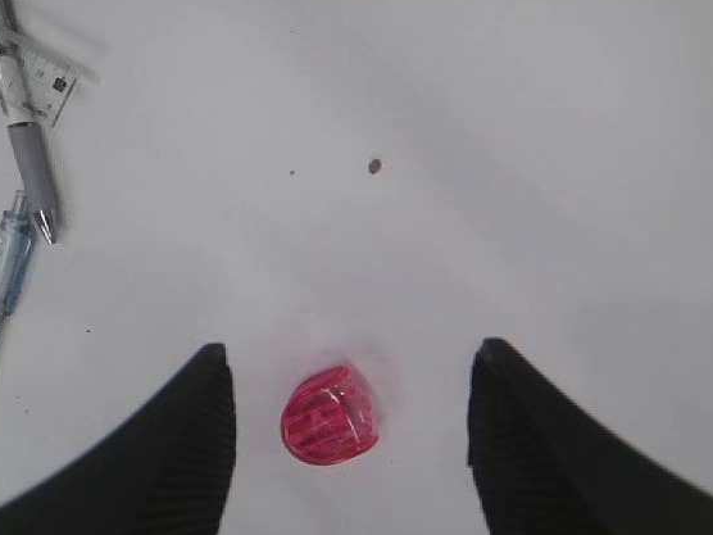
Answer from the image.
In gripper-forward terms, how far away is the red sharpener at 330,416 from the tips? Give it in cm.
11.9 centimetres

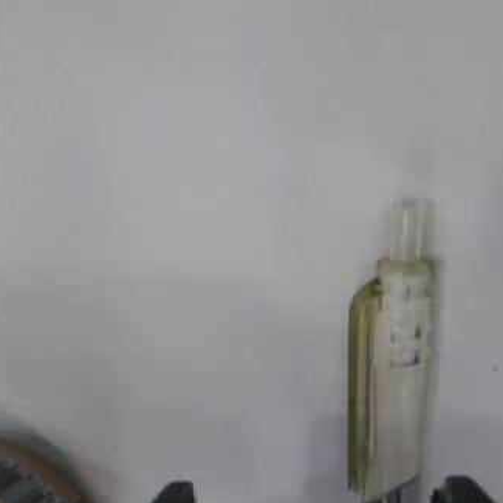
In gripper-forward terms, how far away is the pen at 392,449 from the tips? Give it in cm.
2.3 centimetres

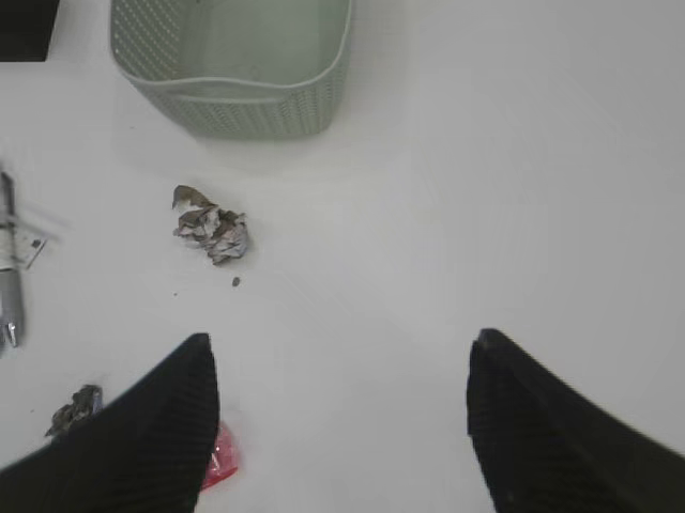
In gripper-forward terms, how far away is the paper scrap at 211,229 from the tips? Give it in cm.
24.0 centimetres

